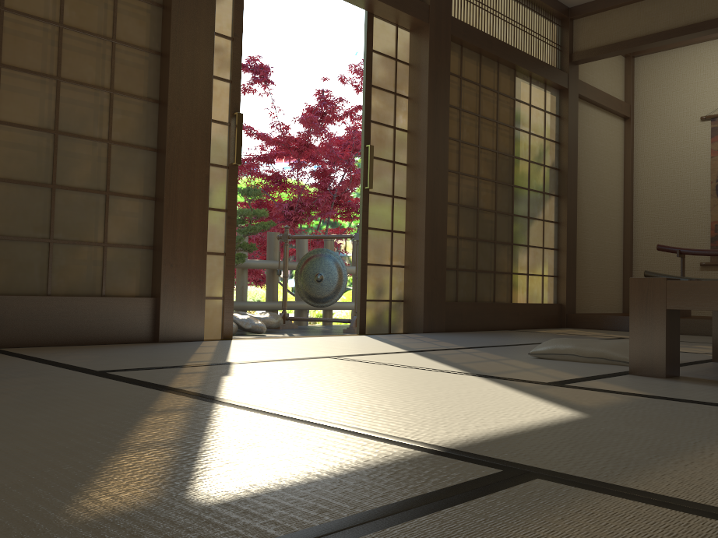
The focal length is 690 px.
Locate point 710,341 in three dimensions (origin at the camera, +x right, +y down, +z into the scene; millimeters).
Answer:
(2413, 497, 4733)

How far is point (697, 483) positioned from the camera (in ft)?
3.34

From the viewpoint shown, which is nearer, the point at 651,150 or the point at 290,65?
the point at 651,150

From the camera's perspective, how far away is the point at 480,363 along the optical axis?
9.00ft

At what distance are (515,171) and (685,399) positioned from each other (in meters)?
4.23

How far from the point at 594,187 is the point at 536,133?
1151 millimetres

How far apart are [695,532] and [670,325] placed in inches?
69.9

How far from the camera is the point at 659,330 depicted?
2.41 metres

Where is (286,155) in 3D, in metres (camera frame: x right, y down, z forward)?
(-1.01, -1.58, 9.57)

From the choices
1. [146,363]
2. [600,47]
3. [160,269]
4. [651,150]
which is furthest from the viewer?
[651,150]

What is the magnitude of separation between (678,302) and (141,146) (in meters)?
2.56

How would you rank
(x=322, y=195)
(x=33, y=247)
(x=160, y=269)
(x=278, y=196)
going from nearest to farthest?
(x=33, y=247) < (x=160, y=269) < (x=322, y=195) < (x=278, y=196)

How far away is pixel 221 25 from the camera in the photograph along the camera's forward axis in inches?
155

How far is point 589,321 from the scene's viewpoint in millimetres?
6181

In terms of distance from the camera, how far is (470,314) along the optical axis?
536 centimetres

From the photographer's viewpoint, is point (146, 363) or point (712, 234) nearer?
point (146, 363)

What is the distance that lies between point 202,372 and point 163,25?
2116 mm

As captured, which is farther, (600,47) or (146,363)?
(600,47)

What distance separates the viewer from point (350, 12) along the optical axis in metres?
11.9

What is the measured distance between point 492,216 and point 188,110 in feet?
9.57

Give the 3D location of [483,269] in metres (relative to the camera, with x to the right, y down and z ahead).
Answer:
(1.01, 0.01, 5.57)

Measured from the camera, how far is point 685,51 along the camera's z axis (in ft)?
23.2

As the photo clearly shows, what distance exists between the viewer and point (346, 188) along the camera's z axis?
880cm
